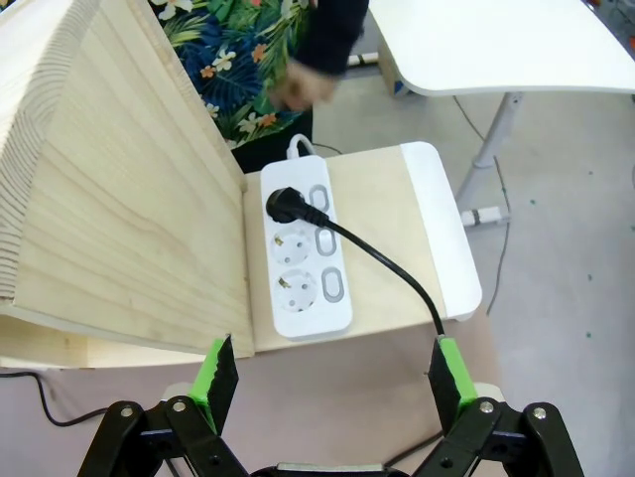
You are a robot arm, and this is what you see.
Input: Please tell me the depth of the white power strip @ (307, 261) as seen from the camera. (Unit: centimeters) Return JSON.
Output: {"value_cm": 32.4}
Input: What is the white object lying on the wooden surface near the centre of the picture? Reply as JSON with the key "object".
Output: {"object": "power strip"}
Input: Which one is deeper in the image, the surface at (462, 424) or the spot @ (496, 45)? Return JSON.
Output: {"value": "spot @ (496, 45)"}
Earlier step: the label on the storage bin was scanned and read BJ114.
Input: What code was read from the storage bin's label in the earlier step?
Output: The code read from the storage bin's label was BJ114.
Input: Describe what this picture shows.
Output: A gripper with green-edged fingers is near a wooden surface holding a white power strip with a black cord plugged in, while a person in a floral-patterned garment stands behind it.
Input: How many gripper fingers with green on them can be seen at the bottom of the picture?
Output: There are two gripper fingers with green on them.
